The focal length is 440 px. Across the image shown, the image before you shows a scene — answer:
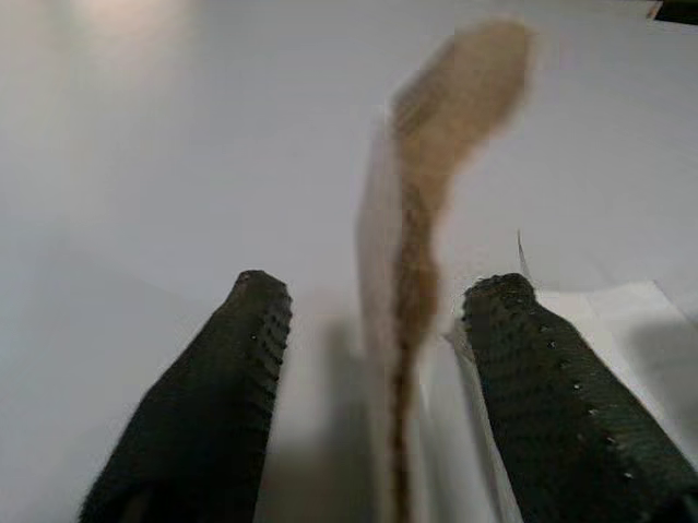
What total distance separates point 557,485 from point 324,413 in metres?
0.059

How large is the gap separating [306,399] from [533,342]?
60mm

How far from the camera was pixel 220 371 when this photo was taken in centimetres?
6.6

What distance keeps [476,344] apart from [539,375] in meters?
0.022

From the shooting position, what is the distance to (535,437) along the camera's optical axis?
6.9 centimetres

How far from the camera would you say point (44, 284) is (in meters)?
0.131

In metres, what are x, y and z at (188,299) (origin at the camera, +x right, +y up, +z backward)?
(-0.047, -0.011, -0.131)

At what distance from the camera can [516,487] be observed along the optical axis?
73 mm

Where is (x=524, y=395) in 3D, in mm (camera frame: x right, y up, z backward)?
(29, -22, -73)

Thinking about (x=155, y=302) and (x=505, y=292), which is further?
(x=155, y=302)

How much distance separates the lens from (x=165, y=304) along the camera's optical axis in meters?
0.129

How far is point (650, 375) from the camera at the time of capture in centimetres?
13.7

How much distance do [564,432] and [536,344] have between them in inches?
0.56

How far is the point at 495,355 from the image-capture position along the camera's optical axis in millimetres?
84

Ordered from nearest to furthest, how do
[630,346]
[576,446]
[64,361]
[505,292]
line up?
[576,446] → [505,292] → [64,361] → [630,346]

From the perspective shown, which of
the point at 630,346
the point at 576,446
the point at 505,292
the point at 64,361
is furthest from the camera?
the point at 630,346

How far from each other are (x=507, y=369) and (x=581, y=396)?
1.7 cm

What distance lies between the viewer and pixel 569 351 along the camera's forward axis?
2.75 inches

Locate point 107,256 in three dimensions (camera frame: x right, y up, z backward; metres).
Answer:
(-0.077, 0.002, -0.141)

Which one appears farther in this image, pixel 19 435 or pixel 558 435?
pixel 19 435

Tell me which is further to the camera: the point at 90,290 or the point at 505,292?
the point at 90,290

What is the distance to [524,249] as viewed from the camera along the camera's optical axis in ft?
0.549
